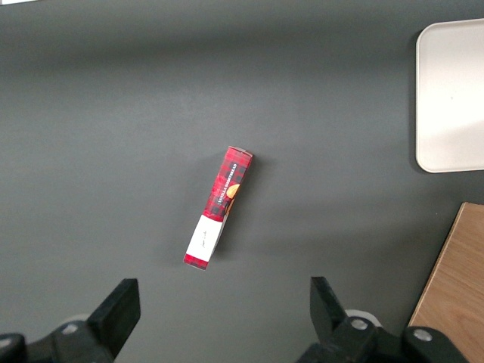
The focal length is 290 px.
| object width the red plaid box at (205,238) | 4.0 centimeters |
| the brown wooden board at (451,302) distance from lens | 50.3 centimeters |
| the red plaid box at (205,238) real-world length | 21.5 centimeters |
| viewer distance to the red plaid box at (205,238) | 48.7 centimeters |
